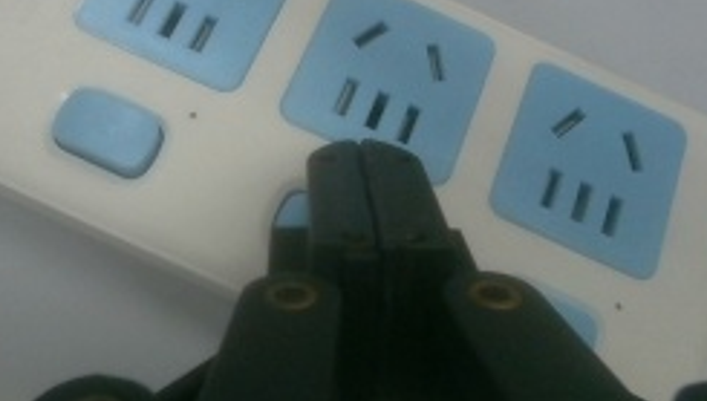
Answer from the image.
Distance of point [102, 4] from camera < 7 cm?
No
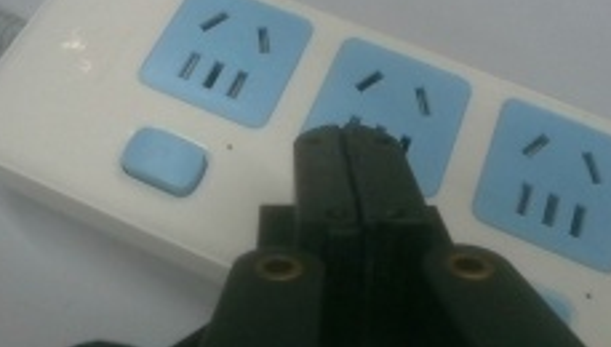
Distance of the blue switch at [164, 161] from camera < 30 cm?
Yes
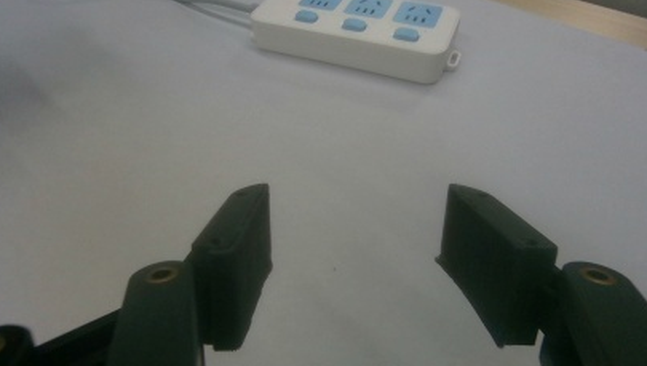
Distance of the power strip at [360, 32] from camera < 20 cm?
No
